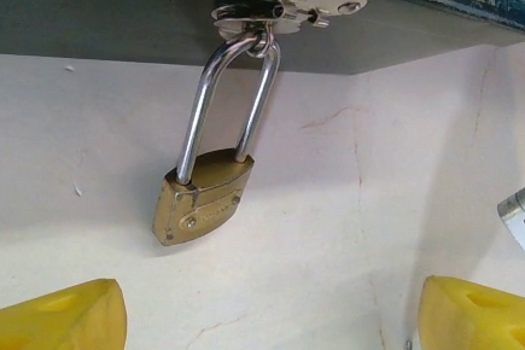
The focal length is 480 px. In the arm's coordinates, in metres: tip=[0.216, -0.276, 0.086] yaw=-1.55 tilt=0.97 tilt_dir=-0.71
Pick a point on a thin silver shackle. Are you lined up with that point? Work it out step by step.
Thin silver shackle: pixel (243, 42)
Spot straight below the gripper: (116, 272)
Offset right in the image ~ 0.001 m
Offset up in the image ~ 0.056 m
Image right, in the arm's axes = (cos(yaw), sin(yaw)) = (cos(-1.55), sin(-1.55)) = (0.021, -1.000)
Image up, in the arm's axes = (-sin(yaw), cos(yaw)) = (1.000, 0.021)
Move = offset right * image right + offset up * image up = 0.001 * (0.021, -1.000) + 0.056 * (1.000, 0.021) = (0.056, 0.000) m
Goal = tip + move = (0.216, -0.276) + (0.056, 0.000) = (0.272, -0.276) m
Distance to move = sqrt(0.056**2 + 0.000**2) = 0.056 m
Lined up (within 0.02 m)? 0.056 >= 0.02, so no
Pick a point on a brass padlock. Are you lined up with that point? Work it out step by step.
Brass padlock: pixel (199, 198)
Spot straight below the gripper: (116, 272)
Offset right in the image ~ 0.013 m
Offset up in the image ~ 0.021 m
Image right, in the arm's axes = (cos(yaw), sin(yaw)) = (cos(-1.55), sin(-1.55)) = (0.021, -1.000)
Image up, in the arm's axes = (-sin(yaw), cos(yaw)) = (1.000, 0.021)
Move = offset right * image right + offset up * image up = 0.013 * (0.021, -1.000) + 0.021 * (1.000, 0.021) = (0.021, -0.013) m
Goal = tip + move = (0.216, -0.276) + (0.021, -0.013) = (0.237, -0.289) m
Distance to move = sqrt(0.021**2 + (-0.013)**2) = 0.025 m
Lined up (within 0.02 m)? 0.025 >= 0.02, so no
